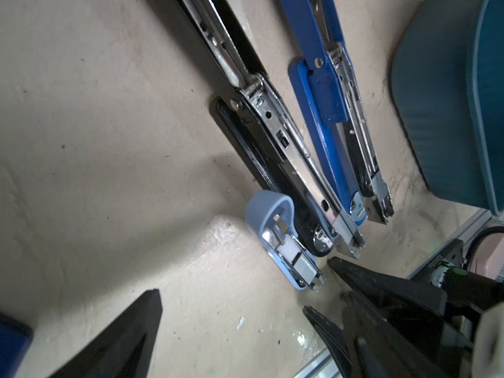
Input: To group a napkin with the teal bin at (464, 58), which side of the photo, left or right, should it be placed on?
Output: Right.
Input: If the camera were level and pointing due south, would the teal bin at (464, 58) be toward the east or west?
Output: West.
